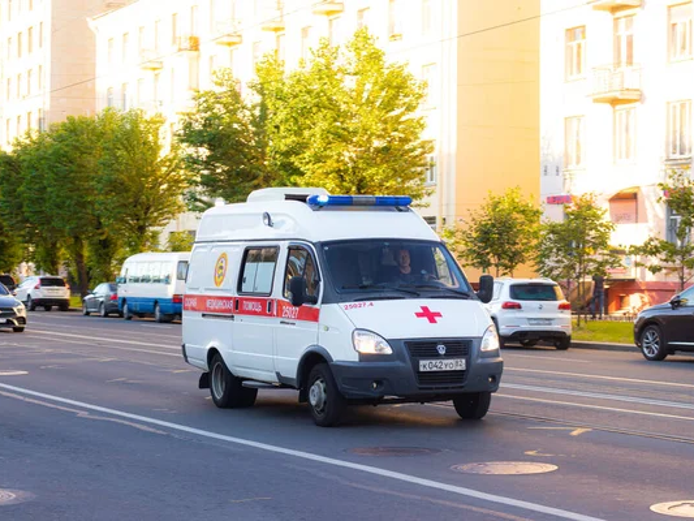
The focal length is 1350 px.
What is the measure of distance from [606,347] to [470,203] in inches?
910

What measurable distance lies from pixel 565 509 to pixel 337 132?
120 feet

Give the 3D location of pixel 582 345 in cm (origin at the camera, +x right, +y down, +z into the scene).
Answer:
(573, 207, 3274)

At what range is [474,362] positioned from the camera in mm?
13317

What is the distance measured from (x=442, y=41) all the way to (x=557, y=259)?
20373mm

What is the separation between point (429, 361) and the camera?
13120 mm

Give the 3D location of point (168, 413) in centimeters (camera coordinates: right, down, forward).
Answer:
(-201, 172, 1516)

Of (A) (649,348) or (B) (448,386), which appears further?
(A) (649,348)

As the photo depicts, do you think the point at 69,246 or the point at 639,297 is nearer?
the point at 639,297

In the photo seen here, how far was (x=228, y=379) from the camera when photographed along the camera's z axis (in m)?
15.7

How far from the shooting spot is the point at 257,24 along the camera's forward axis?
66673 millimetres

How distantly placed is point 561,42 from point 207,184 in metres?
14.8

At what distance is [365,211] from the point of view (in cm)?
1477

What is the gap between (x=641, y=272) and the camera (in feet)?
149

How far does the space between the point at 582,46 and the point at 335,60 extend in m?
8.85

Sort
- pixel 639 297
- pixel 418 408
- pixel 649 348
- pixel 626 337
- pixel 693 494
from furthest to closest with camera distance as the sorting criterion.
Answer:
pixel 639 297 > pixel 626 337 > pixel 649 348 > pixel 418 408 > pixel 693 494

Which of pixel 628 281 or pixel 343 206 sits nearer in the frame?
pixel 343 206

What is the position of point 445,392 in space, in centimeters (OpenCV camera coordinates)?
(97, 130, 1324)

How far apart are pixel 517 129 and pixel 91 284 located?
2693cm

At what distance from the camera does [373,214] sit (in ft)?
48.3

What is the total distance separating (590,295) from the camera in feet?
154

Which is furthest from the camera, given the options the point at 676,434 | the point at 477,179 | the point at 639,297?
the point at 477,179

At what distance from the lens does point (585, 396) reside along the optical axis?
17151 mm
